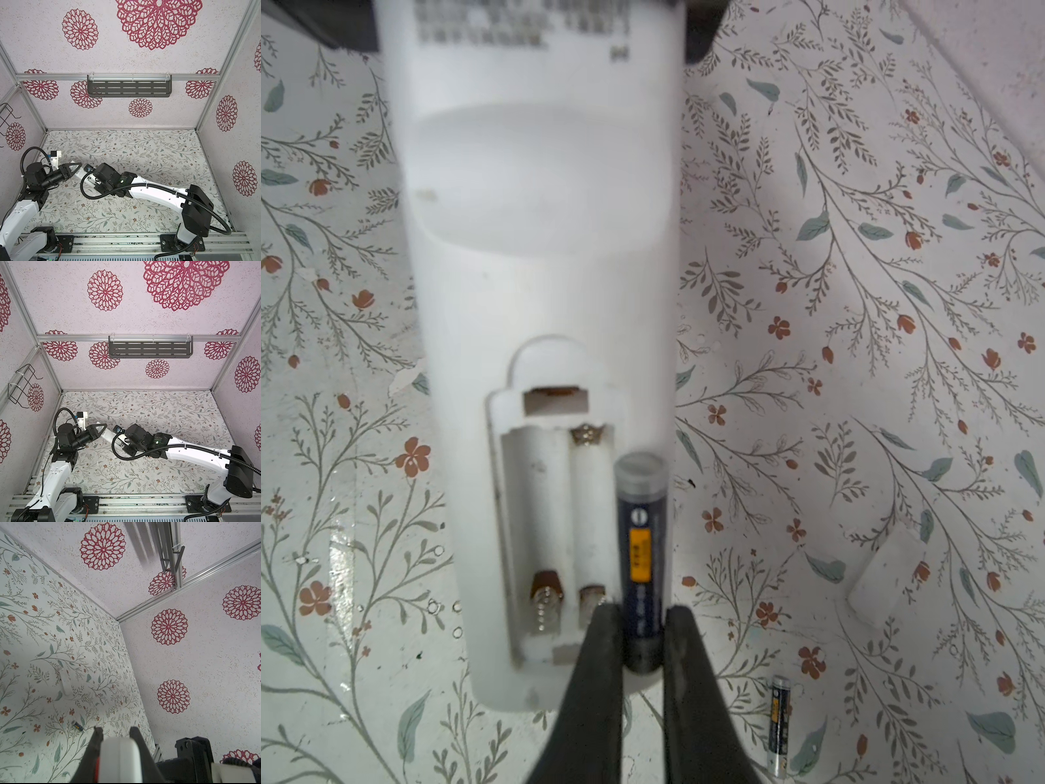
Prompt: How far are the tips of the gripper jaws from the dark battery seen at [640, 529]?
Response: around 1.1 inches

